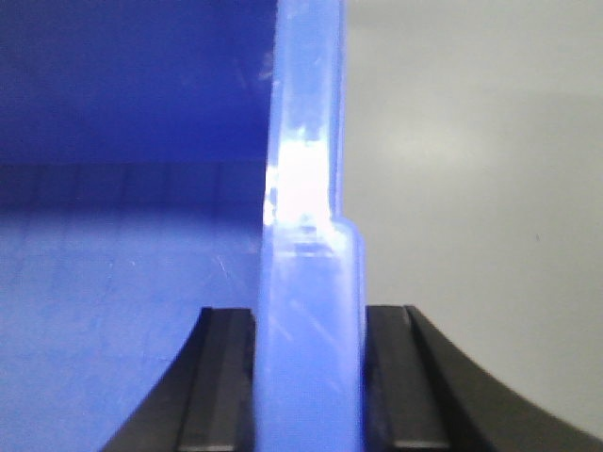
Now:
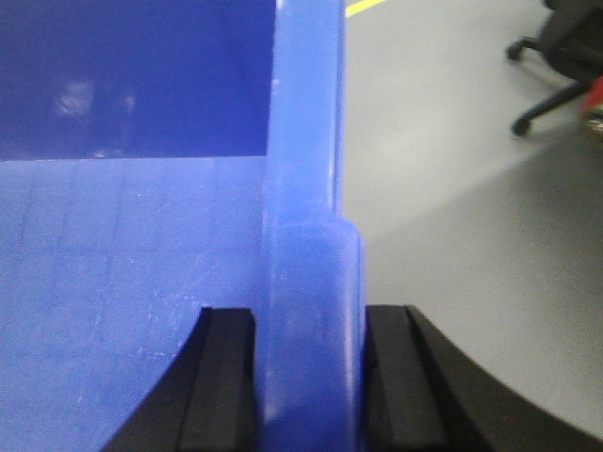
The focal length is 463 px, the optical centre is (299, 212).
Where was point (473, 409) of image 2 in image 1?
on the gripper
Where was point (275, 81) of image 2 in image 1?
[278, 86]
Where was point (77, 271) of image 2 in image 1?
[79, 275]
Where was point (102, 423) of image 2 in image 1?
[103, 426]
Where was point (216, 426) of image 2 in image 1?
on the gripper
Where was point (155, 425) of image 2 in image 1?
on the gripper
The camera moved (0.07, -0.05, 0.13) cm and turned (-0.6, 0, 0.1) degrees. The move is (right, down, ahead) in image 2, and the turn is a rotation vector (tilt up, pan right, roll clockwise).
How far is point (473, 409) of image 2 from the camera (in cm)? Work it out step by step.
Same point in image 1: it moves with the camera, so can't triangulate
Estimated depth ≈ 7.0 cm
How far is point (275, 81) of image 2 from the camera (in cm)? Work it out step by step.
Same point in image 1: (278, 86)
Lens distortion: small
Without the rotation = (278, 86) rotated by (0.6, 0, -0.1) degrees = (278, 81)
Shift in x = 278 − 275 = 3 px, too small to triangulate
Estimated depth ≈ 12.8 cm
